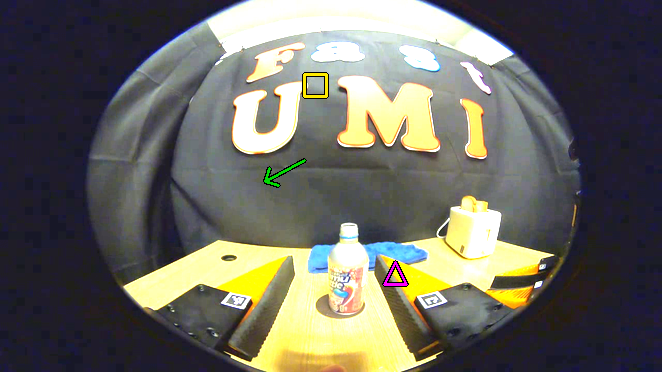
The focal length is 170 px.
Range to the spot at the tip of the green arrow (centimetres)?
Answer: 49.6
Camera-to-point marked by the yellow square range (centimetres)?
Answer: 47.0
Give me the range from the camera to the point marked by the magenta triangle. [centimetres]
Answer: 10.5
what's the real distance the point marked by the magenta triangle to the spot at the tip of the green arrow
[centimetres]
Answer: 47.8
